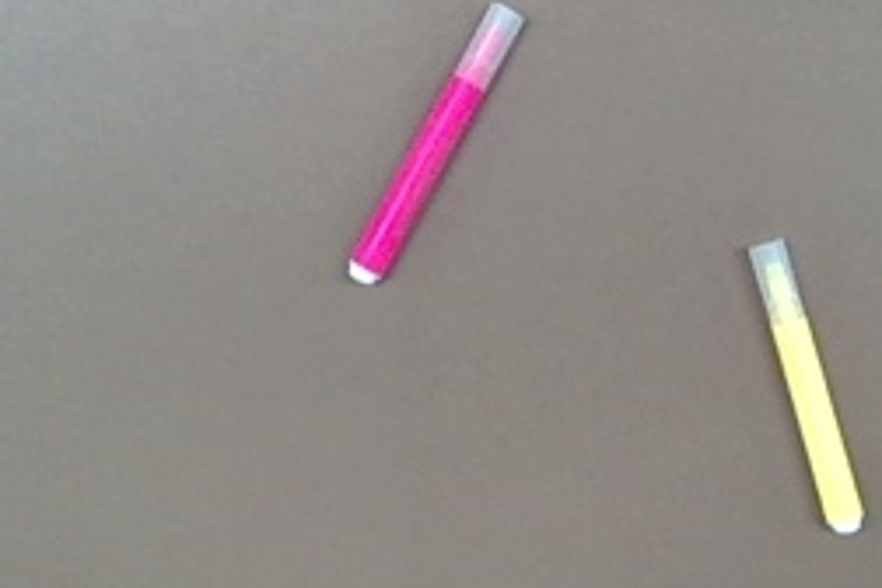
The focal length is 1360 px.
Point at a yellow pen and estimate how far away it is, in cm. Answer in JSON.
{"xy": [775, 274], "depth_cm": 57.9}
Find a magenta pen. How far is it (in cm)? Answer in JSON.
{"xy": [456, 106], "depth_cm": 57.9}
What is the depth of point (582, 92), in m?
0.584
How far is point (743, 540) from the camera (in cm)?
60.0
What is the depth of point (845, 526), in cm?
58.9
